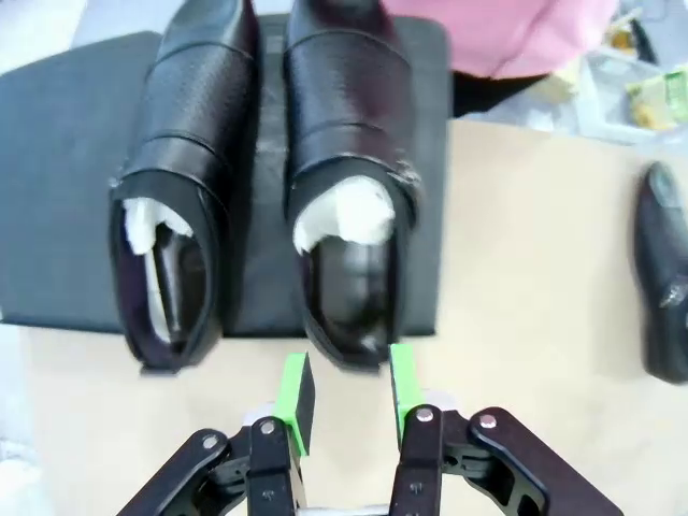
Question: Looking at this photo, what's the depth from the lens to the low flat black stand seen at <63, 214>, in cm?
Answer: 27.3

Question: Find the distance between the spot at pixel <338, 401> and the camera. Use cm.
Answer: 36.2

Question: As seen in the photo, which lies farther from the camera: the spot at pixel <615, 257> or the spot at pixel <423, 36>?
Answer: spot at pixel <615, 257>

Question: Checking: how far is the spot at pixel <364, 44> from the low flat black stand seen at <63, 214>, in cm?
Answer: 27.8

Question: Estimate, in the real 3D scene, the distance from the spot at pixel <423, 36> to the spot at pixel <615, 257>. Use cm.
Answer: 32.8

